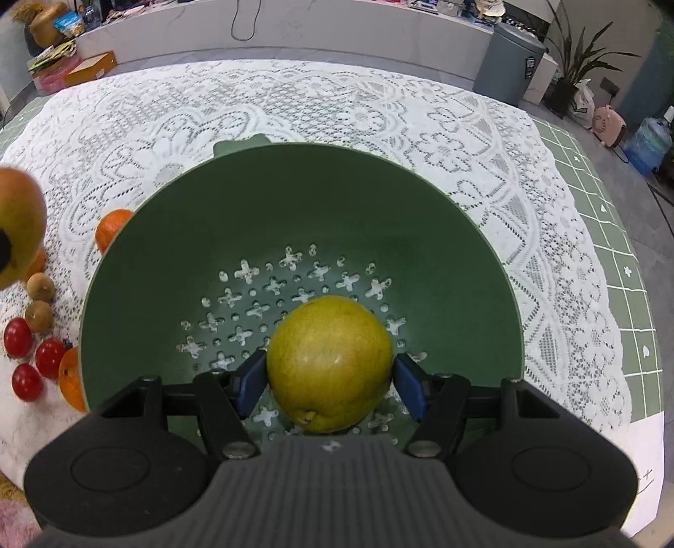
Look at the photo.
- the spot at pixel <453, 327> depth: 163 mm
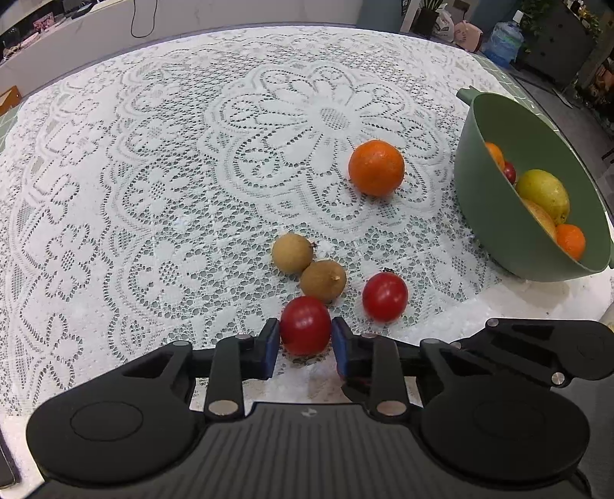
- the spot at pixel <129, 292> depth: 169 mm
